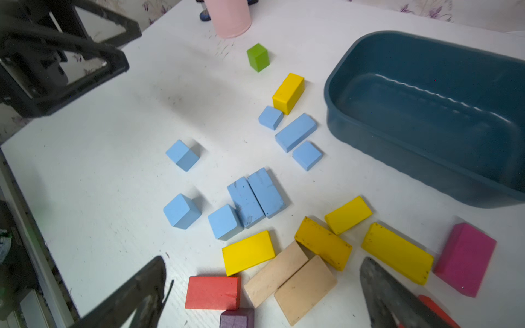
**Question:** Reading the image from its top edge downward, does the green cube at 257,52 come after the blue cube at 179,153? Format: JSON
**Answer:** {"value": "no"}

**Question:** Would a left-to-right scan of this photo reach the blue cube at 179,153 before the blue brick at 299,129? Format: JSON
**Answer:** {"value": "yes"}

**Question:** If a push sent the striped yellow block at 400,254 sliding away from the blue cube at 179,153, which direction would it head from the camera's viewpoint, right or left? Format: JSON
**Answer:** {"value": "right"}

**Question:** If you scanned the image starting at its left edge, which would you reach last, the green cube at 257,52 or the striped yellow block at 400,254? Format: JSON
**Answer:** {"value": "the striped yellow block"}

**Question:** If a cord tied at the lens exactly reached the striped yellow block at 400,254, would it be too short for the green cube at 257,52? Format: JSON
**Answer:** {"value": "yes"}

